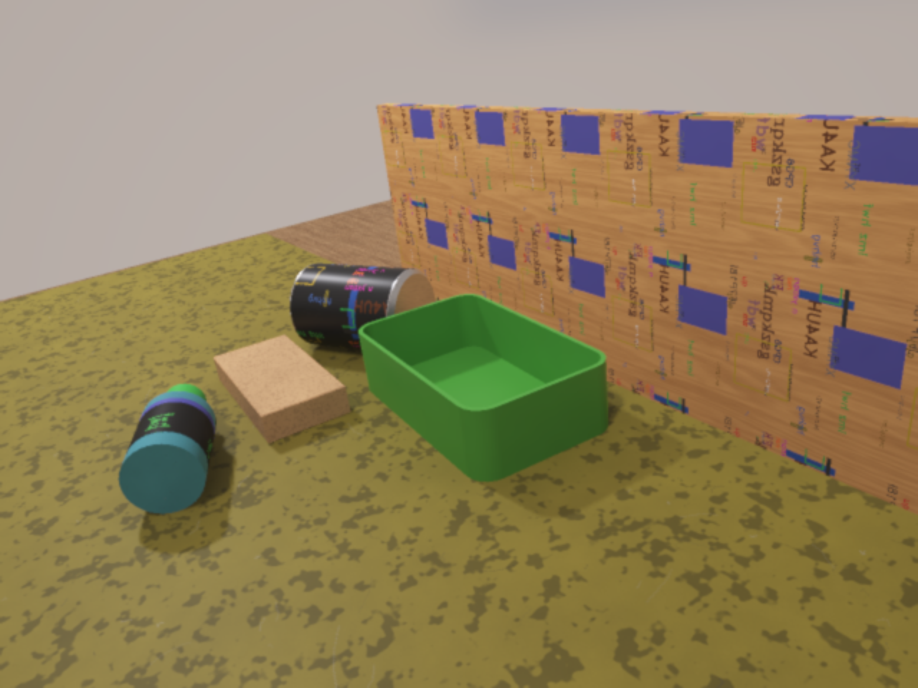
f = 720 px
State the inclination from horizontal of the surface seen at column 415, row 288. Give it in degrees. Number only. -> 90
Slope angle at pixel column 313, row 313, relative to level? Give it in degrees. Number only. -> 78
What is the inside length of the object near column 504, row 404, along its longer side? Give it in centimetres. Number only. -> 17
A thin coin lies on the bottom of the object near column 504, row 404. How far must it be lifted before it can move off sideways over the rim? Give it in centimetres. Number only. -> 5
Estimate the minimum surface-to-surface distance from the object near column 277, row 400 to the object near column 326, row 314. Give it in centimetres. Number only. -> 1
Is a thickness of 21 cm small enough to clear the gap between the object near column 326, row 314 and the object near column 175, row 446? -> no
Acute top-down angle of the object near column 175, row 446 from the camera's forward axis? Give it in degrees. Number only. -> 9
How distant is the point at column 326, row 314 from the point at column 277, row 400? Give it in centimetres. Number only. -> 11
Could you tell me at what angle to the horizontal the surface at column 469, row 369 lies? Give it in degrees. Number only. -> 0
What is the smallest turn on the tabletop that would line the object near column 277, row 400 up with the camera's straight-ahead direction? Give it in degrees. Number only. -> 29
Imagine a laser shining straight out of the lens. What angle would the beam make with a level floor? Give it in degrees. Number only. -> 24
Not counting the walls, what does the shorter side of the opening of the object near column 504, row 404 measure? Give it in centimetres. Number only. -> 10
